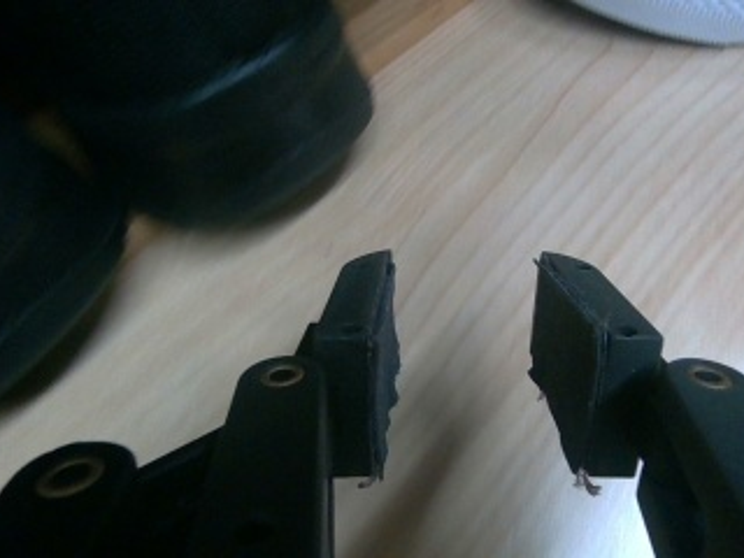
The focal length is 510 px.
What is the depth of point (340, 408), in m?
0.074
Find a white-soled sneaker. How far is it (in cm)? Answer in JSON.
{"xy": [696, 29], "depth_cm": 19.0}
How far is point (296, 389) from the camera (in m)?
0.068
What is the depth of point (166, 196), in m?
0.133
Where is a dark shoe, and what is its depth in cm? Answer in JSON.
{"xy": [210, 91], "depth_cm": 11.4}
